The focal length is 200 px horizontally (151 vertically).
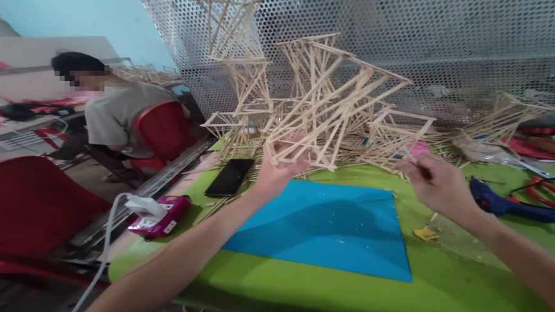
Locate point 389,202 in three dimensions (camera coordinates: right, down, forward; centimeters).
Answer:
(22.4, 12.4, 36.3)

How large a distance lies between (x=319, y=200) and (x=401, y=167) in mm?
180

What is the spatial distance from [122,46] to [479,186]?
2785 millimetres

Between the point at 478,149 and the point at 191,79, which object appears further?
the point at 191,79

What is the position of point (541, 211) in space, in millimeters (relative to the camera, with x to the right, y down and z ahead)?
(451, 127, 283)

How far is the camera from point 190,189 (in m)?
0.49

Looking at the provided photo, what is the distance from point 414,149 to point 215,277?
1.960 feet

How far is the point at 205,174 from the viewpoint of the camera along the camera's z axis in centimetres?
52.8

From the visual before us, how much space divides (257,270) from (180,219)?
207 mm

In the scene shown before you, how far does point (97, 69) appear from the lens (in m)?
1.29

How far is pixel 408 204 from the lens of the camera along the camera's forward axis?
356 mm

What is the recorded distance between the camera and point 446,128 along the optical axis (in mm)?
592

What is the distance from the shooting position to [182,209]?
41.3 cm

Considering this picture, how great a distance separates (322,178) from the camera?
45.7cm

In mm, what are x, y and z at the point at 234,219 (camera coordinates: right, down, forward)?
(-65, 133, 306)

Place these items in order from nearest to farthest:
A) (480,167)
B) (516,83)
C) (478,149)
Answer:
(480,167) < (478,149) < (516,83)

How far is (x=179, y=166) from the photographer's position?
640 mm

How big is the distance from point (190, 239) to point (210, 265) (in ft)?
0.24

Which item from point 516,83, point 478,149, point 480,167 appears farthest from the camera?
point 516,83

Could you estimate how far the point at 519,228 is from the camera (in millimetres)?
281

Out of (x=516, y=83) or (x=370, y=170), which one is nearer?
(x=370, y=170)

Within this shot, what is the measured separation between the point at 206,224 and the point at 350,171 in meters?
0.34
